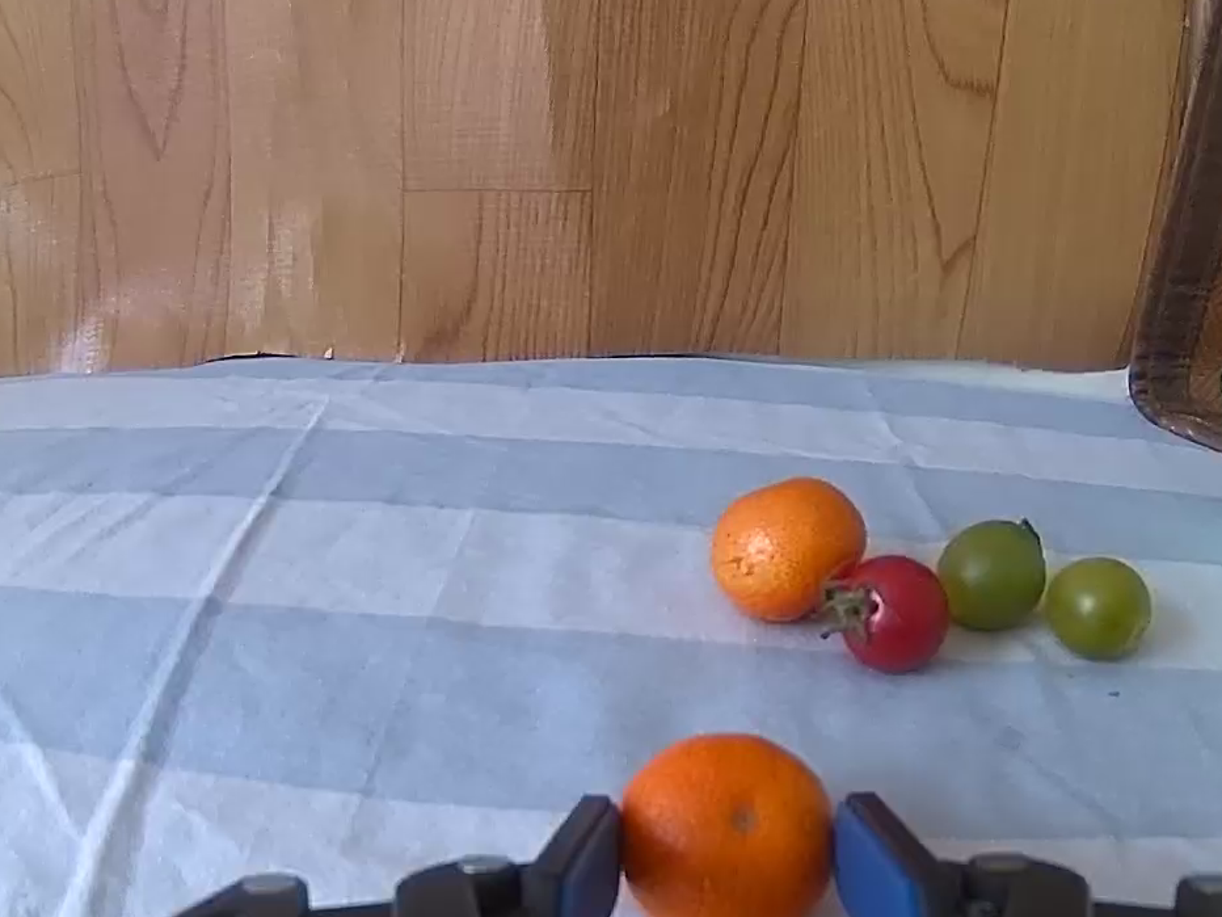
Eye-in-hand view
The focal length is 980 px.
If this photo were mirrored by mistake, on which side of the dark round fruit @ [990, 568] would the orange @ [728, 823] appear, right or left?
[A] right
[B] left
[A]

If the robot must leave behind whichever item appears nearer the top of the photo, which of the red tomato @ [888, 604] or the orange @ [728, 823] does it take?
[A] the red tomato
[B] the orange
[B]

From the camera, which is not to the left of the other, the dark round fruit @ [990, 568] or the orange @ [728, 823]?
[A] the orange
[B] the dark round fruit
[B]

To focus on the orange @ [728, 823] instead of the red tomato @ [888, 604], should a photographer set the lens nearer or farther?
[A] farther
[B] nearer
[B]

